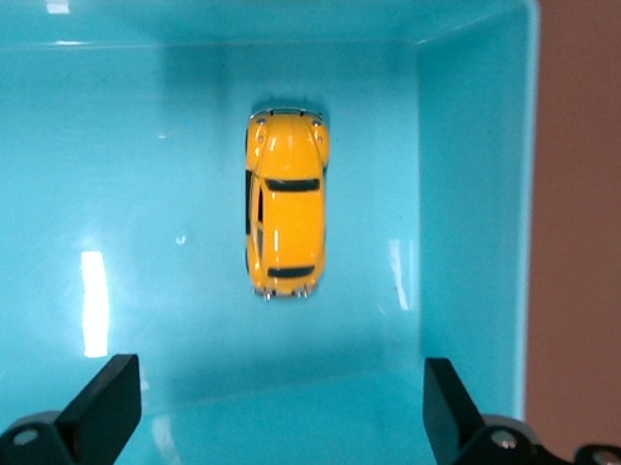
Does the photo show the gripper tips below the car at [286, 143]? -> yes
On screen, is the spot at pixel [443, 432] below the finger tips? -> yes
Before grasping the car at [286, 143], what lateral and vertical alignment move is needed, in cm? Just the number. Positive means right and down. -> -0.6, -7.4
